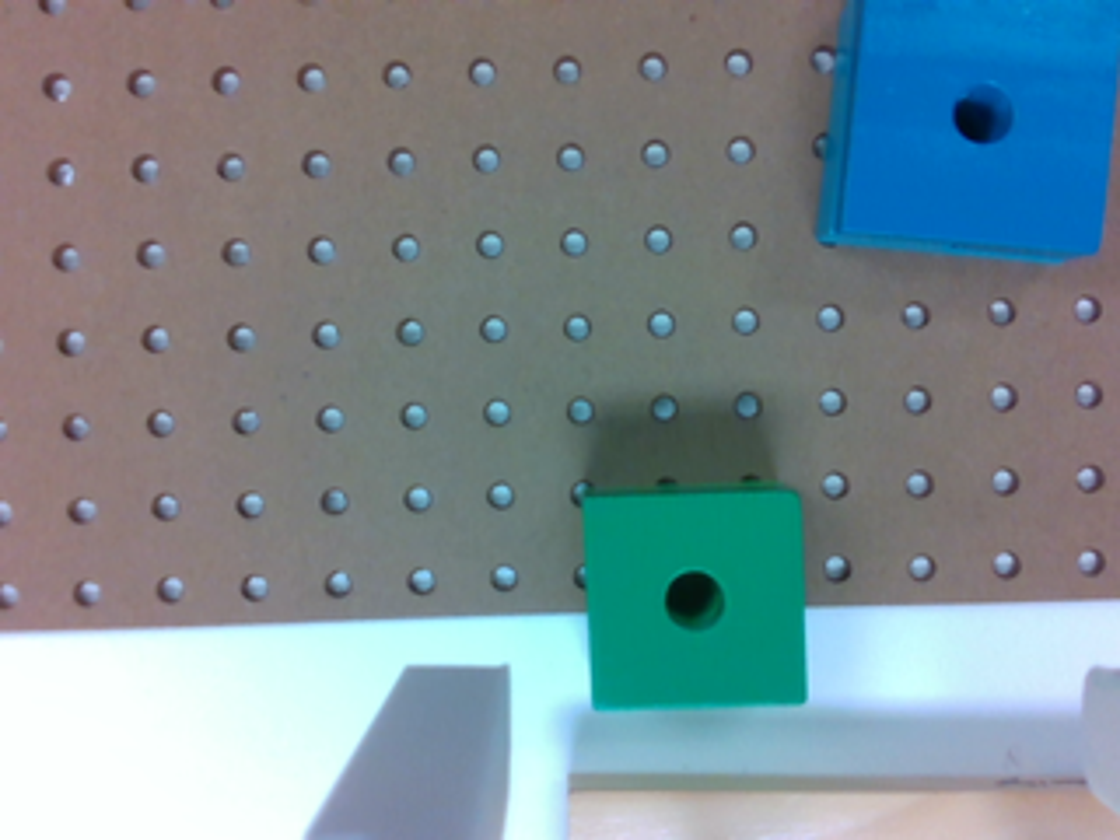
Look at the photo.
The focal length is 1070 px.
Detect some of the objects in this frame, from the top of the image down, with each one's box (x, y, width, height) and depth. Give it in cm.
blue block: [819, 0, 301, 262]; 30.0 cm
brown pegboard: [0, 0, 1120, 626]; 31.5 cm
green block: [584, 483, 224, 227]; 30.9 cm

